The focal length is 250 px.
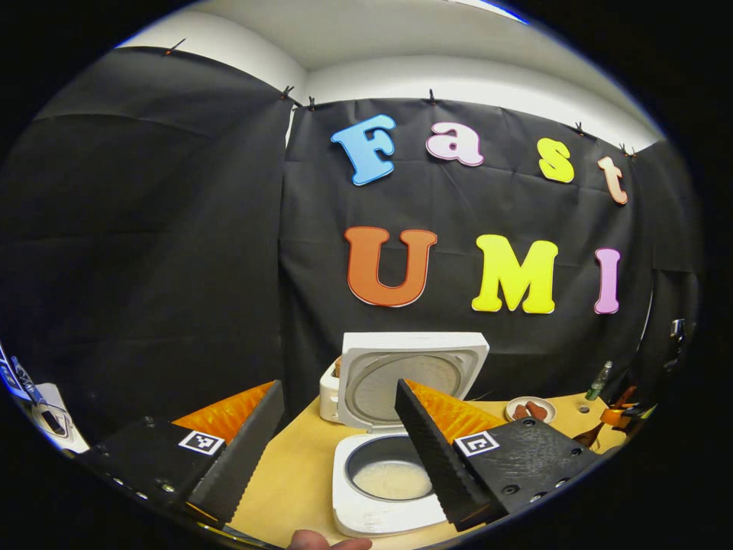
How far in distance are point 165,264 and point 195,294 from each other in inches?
5.47

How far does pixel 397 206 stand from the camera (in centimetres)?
82.6

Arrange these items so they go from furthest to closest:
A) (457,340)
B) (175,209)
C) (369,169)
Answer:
(369,169) > (175,209) > (457,340)

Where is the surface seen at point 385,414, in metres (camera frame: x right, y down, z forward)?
(0.037, 0.276, 0.361)

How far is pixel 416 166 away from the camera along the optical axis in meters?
0.800

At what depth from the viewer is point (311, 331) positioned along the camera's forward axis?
88.1 cm

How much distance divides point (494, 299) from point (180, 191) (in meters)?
1.051

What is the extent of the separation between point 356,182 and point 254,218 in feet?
1.296

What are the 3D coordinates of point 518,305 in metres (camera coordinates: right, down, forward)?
(0.531, 0.116, 0.727)

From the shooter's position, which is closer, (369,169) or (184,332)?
(184,332)

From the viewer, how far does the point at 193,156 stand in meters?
0.500

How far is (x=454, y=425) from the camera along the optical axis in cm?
8.6

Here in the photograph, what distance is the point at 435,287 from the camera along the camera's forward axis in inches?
31.47

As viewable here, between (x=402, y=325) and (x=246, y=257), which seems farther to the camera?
(x=402, y=325)

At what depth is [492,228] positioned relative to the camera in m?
0.758

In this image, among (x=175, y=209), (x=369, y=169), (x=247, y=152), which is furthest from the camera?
(x=369, y=169)

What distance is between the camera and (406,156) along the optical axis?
0.803 metres

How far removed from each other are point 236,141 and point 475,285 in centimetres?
98.6

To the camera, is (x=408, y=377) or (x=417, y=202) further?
(x=417, y=202)

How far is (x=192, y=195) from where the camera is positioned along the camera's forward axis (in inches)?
21.12

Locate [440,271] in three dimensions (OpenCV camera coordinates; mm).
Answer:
(252, -13, 797)

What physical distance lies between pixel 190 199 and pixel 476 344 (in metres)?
0.782

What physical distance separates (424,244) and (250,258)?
1.931 ft
